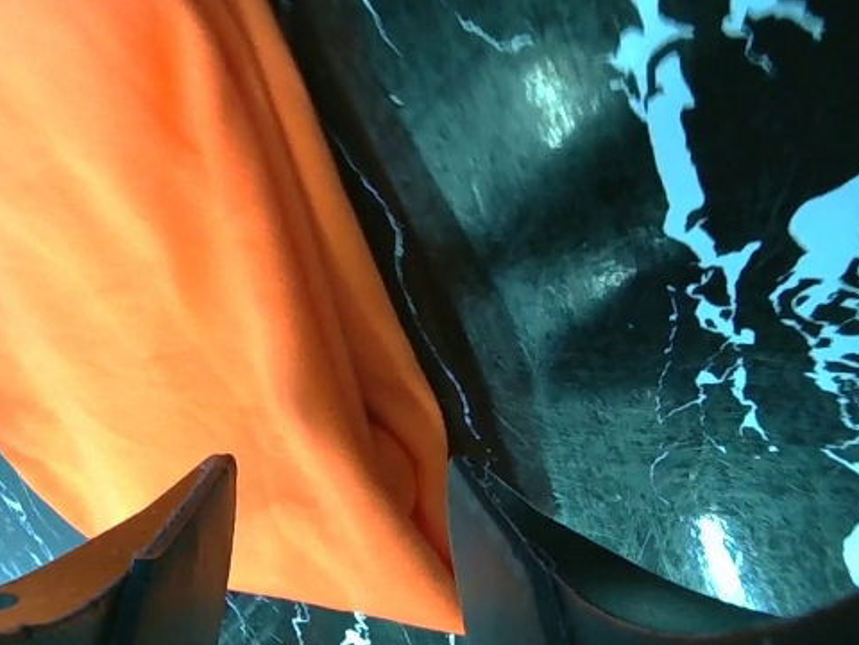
Prompt: Give the horizontal offset in the image from the fingertips to the orange cloth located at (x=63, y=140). Measure in inches.
Response: left: 2.4

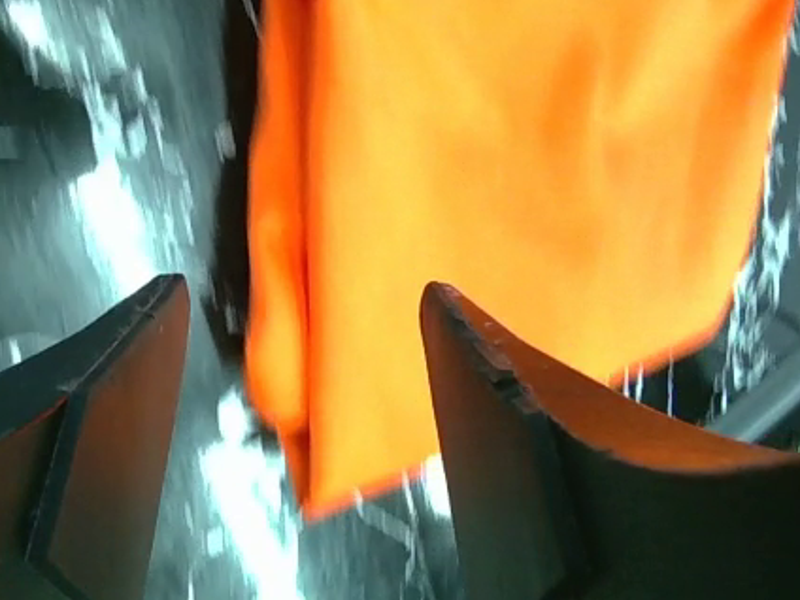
Prompt: Give the horizontal offset in the image from the fingertips to the orange cloth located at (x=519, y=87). Measure in inches.
Response: right: 2.6

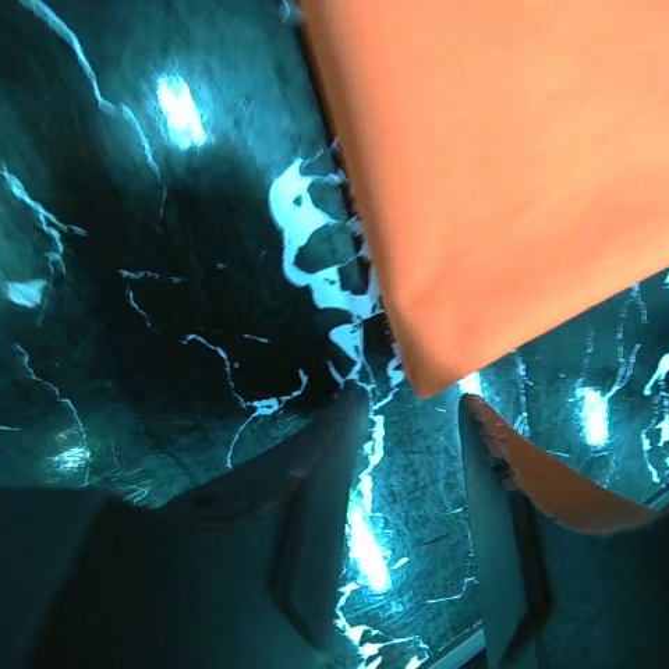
Prompt: Give the horizontal offset in the image from the fingertips to the orange cloth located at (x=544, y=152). Measure in inches.
Response: right: 1.4

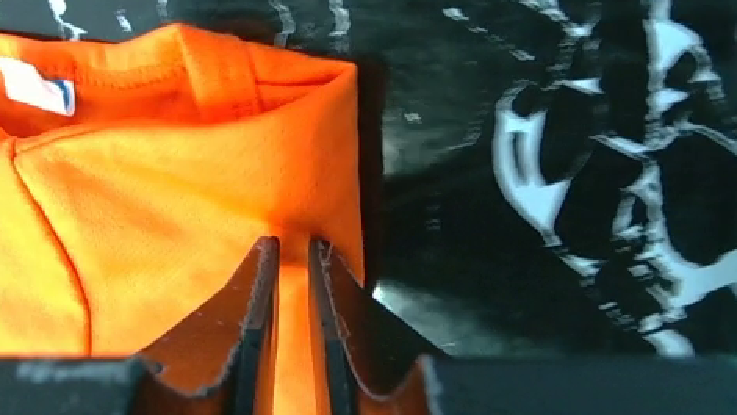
Prompt: Give the horizontal offset in the image from the fingertips to the orange cloth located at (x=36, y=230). Measure in inches.
Response: left: 2.9

